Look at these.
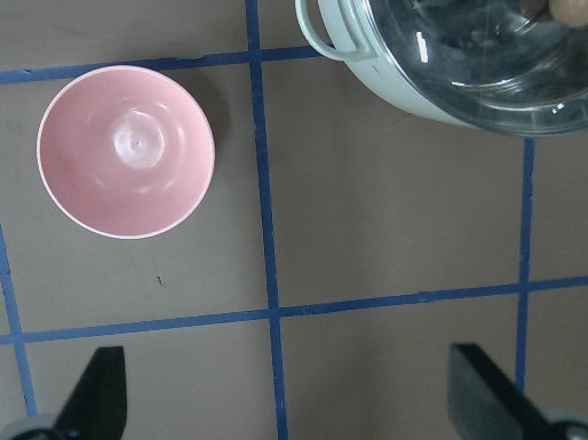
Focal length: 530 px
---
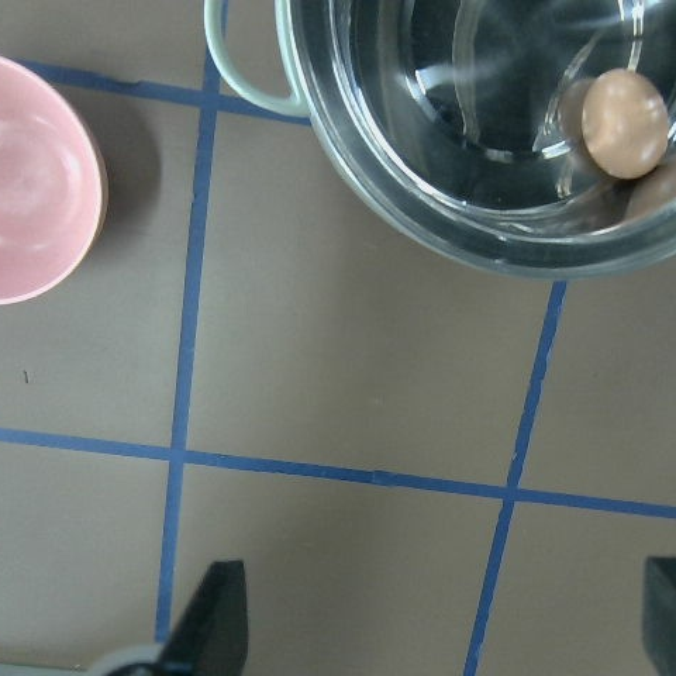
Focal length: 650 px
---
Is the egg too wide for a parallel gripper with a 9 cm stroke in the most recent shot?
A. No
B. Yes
A
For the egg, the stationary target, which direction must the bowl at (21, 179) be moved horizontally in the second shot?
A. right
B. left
A
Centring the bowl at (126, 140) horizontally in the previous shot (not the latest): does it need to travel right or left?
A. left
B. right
B
